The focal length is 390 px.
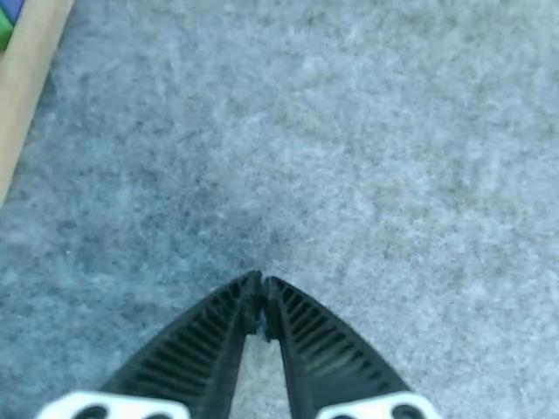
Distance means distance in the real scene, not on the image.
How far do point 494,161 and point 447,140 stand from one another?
0.062 ft

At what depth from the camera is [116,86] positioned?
5.36 inches

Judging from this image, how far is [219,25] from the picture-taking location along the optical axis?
141 millimetres

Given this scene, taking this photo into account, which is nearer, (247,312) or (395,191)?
(247,312)

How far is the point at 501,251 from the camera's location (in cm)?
14.1

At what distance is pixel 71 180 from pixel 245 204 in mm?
58

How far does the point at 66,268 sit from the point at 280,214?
7.1cm

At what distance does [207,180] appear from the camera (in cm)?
13.4

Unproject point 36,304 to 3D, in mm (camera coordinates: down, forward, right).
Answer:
(30, 126, -81)

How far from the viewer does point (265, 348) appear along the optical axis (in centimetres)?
12.6

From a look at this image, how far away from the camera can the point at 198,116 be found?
0.448ft

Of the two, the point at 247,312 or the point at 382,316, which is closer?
the point at 247,312

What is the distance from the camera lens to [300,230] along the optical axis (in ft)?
0.44

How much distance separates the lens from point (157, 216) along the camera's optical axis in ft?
0.43

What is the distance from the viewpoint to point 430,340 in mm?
135

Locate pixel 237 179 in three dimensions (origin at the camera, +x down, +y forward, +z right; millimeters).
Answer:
(-10, 135, -18)

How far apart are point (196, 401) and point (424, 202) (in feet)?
0.33

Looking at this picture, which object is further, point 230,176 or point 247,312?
point 230,176

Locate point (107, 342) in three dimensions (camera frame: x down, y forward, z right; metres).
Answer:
(0.042, 0.126, -0.058)

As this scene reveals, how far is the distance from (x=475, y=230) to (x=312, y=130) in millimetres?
68

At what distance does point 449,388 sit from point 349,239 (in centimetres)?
6.0
